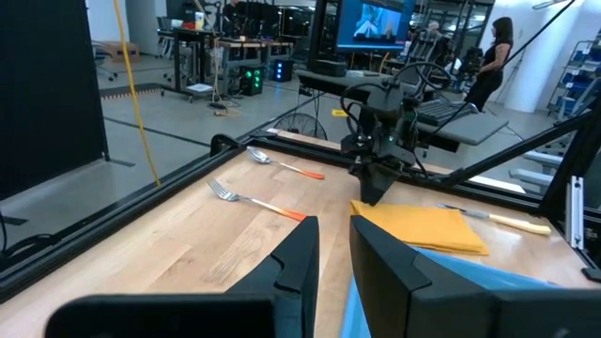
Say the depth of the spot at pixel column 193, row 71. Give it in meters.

The depth is 5.142 meters.

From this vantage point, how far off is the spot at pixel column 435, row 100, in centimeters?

Roughly 140.4 centimeters from the viewpoint.

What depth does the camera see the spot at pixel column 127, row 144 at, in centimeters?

Maybe 309.6 centimeters.

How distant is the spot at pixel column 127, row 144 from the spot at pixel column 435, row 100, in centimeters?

~294.9 centimeters

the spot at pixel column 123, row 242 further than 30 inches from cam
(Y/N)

N

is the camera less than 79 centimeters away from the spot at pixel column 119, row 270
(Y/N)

Y

